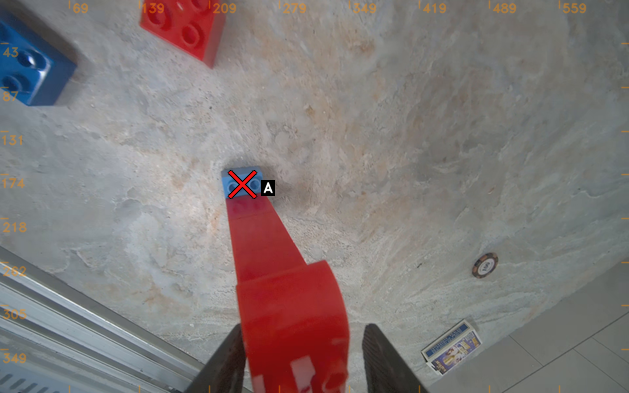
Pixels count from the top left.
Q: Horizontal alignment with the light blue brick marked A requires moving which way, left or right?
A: Left
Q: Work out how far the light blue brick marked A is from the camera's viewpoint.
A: 18 centimetres
